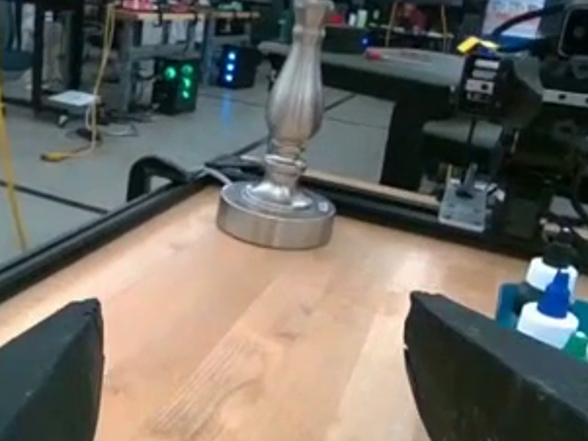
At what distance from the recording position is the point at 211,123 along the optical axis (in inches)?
155.20

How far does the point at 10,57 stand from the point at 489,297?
3566mm

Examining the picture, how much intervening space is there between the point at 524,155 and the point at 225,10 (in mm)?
3694

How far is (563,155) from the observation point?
0.658 meters

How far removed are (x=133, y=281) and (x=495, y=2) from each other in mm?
1052

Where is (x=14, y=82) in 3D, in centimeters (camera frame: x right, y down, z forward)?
(-168.8, -83.4, 359.1)

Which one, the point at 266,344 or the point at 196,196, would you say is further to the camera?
the point at 196,196

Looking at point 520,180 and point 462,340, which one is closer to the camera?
point 462,340

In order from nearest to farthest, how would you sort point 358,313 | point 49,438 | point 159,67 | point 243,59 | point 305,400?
point 49,438 < point 305,400 < point 358,313 < point 159,67 < point 243,59

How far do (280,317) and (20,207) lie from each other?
2.070 m

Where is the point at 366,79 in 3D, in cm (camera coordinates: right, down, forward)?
(11.9, -24.4, 111.6)

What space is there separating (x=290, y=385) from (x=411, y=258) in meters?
0.279

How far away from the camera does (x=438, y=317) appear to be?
0.098 meters

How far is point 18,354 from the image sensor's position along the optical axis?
0.077 metres

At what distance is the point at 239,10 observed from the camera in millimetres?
4232

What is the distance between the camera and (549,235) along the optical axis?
0.720 m

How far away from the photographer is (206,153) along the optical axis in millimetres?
3316

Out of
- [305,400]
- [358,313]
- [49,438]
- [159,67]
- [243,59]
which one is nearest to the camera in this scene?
[49,438]

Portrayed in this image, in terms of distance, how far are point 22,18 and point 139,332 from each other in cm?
365.2

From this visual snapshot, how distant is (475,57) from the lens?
1.911ft

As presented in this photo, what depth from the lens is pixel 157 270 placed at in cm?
52.7

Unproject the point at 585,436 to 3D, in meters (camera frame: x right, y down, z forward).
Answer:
(0.029, 0.022, 0.069)

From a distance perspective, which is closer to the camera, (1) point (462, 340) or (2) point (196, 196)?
(1) point (462, 340)
